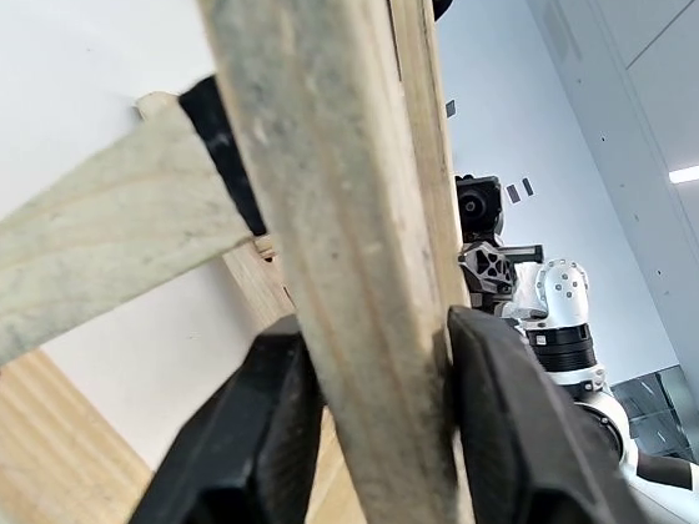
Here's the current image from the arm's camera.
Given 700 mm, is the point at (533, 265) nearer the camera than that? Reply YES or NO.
YES
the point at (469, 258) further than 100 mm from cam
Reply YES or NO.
YES
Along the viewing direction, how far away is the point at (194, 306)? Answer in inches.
Estimated at 9.1 in.
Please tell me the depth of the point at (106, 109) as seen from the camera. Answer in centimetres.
Maybe 24.0 cm.
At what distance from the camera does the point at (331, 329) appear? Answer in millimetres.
Somewhere near 67 mm.
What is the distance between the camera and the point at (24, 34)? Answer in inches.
Around 8.3 in.
